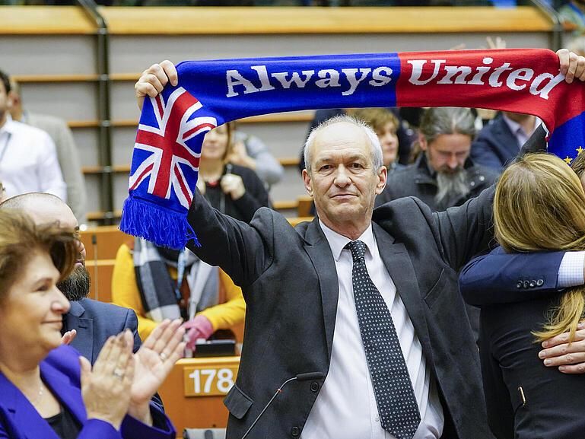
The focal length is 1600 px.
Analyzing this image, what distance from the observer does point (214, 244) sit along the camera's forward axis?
4.52m

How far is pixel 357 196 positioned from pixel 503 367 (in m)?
1.00

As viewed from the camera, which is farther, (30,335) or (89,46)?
(89,46)

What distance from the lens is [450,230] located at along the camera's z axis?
16.8ft

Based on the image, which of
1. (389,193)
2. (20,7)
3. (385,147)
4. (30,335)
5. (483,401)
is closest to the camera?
(30,335)

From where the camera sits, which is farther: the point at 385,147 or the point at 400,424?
the point at 385,147

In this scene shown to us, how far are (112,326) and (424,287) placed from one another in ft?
3.22

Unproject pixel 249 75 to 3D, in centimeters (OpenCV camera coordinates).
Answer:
(-13, -44, 493)

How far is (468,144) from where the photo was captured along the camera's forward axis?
733 cm

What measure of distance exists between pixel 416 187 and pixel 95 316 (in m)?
2.99

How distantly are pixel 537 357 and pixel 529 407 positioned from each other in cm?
12

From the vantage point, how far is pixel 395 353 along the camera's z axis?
4.57 meters

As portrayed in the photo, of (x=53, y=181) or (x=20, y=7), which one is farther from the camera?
(x=20, y=7)

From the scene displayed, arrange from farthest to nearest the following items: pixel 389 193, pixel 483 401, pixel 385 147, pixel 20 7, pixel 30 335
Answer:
1. pixel 20 7
2. pixel 385 147
3. pixel 389 193
4. pixel 483 401
5. pixel 30 335

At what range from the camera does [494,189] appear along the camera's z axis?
5.25m

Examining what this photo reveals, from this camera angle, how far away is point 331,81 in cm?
505

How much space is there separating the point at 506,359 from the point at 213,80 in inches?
55.6

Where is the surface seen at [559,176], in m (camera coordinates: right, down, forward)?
(0.65, -0.10, 3.91)

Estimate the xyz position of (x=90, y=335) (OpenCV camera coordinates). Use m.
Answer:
(-0.55, 0.31, 4.34)

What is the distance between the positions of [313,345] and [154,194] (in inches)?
25.2

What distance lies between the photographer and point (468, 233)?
514cm

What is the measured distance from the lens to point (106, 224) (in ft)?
42.9

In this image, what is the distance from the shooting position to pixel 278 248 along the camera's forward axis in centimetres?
476
